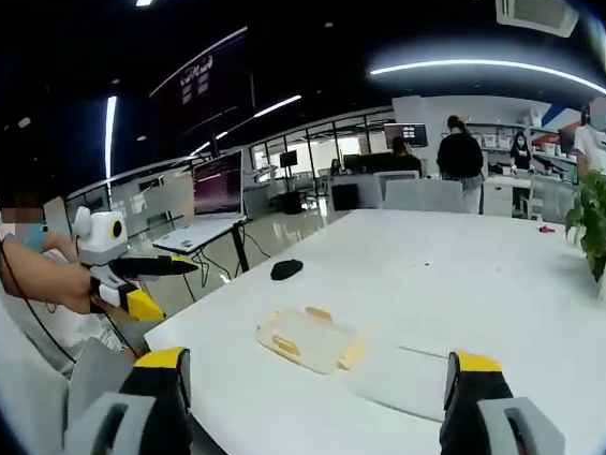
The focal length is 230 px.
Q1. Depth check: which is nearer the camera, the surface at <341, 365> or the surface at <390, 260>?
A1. The surface at <341, 365>.

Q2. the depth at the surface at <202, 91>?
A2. Approx. 61 cm.

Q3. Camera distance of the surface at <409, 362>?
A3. Approx. 27 cm.

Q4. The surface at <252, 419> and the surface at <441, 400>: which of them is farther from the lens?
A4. The surface at <252, 419>.

